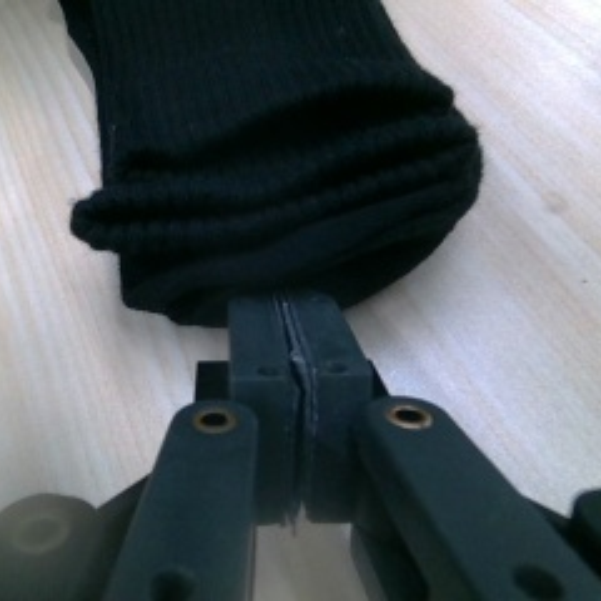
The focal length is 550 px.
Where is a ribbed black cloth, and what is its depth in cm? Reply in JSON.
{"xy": [291, 151], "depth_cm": 10.9}
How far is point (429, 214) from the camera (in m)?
0.107
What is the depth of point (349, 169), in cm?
10.5
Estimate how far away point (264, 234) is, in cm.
10.1
